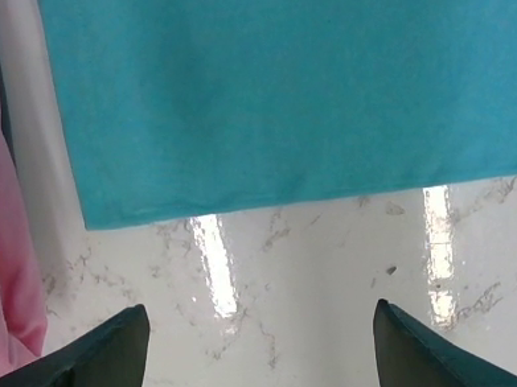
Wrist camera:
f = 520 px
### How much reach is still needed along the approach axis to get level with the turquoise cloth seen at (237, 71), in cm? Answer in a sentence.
The approach depth from the fingertips to the turquoise cloth seen at (237, 71) is about 13.0 cm.

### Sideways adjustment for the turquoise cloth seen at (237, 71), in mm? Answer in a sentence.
The side offset from the fingertips to the turquoise cloth seen at (237, 71) works out to 10 mm to the left.

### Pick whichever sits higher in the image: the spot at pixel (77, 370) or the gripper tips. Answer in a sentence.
The gripper tips are higher in the image.

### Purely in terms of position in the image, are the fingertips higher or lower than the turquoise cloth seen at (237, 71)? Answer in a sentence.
In the image, the fingertips appear lower than the turquoise cloth seen at (237, 71).

